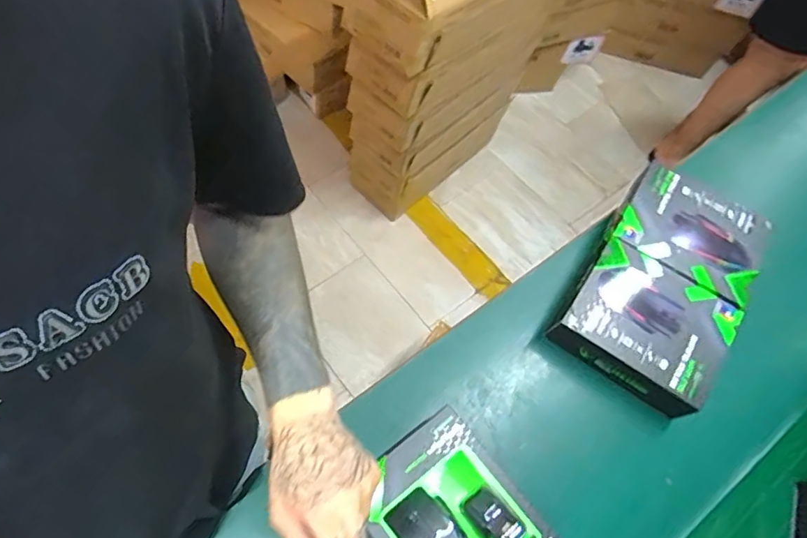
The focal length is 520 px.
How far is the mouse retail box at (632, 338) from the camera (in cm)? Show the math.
Opposite edges: (578, 283), (717, 371)
Actual span ≈ 21.3 cm
Span in the image = √((717 - 578)² + (371 - 283)²) = 165 px
Depth = focal length × actual span / span in the image = 520 × 21.3 / 165 = 67.1 cm
